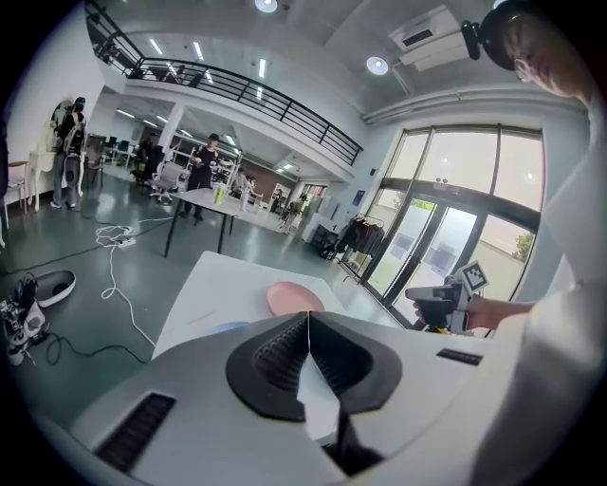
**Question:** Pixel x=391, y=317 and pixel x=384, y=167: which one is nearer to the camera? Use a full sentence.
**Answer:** Of pixel x=391, y=317 and pixel x=384, y=167, nearest the camera position is pixel x=391, y=317.

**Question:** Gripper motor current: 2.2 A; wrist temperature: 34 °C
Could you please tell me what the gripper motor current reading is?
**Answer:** The gripper motor current is 2.2 A.

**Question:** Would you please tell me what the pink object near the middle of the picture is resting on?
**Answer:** On a white table.

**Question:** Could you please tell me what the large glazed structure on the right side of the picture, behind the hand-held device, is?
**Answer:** It is a set of glass doors with windows around them.

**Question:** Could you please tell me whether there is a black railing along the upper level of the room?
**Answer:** Yes, there is.

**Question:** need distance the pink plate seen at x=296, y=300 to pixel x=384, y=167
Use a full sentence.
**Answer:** The real-world distance between the pink plate seen at x=296, y=300 and pixel x=384, y=167 is approximately 4.20 m.

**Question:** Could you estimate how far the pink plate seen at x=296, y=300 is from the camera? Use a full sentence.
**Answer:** The pink plate seen at x=296, y=300 sits 0.60 m from the camera.

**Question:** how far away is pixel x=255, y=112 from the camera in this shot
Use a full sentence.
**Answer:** The z-distance from the camera to pixel x=255, y=112 is 2.68 m.

